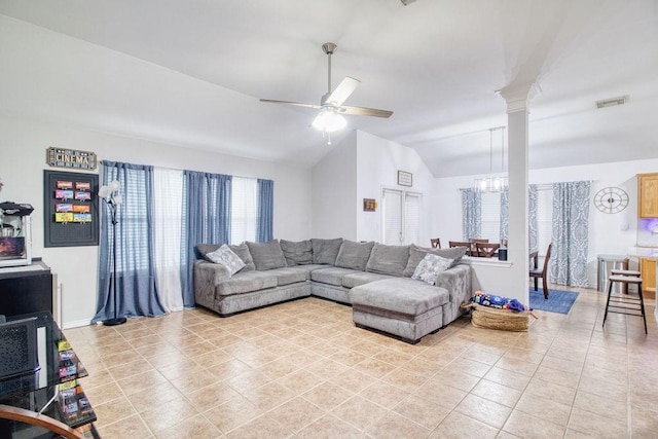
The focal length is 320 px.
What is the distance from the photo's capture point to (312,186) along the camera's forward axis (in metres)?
6.92

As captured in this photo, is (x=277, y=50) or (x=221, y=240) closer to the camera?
(x=277, y=50)

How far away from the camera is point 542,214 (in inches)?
267

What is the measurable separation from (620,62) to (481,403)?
3783 millimetres

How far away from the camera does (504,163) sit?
278 inches

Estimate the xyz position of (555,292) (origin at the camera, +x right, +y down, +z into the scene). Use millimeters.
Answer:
(4119, 1326, 5770)

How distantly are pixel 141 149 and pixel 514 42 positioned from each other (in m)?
4.78

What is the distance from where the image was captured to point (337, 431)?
206cm

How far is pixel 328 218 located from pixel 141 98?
12.4 ft

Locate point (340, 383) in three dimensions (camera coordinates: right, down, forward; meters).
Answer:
(0.10, 1.37, 2.65)

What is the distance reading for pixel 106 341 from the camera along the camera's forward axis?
3.55 m

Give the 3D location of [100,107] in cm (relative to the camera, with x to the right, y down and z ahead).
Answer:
(-276, -135, 383)

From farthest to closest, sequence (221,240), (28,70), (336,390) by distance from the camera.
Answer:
(221,240) > (28,70) > (336,390)

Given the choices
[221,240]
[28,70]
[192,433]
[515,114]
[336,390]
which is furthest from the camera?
[221,240]

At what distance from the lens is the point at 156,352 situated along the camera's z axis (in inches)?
129

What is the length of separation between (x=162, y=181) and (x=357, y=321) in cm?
350

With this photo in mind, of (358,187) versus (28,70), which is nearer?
(28,70)

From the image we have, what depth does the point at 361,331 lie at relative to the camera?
3.88 metres

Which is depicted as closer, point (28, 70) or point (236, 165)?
point (28, 70)

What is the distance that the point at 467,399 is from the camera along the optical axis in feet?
7.90

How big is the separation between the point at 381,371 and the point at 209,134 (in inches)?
162

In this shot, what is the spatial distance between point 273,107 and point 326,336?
3.38m

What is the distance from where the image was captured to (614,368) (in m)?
2.88
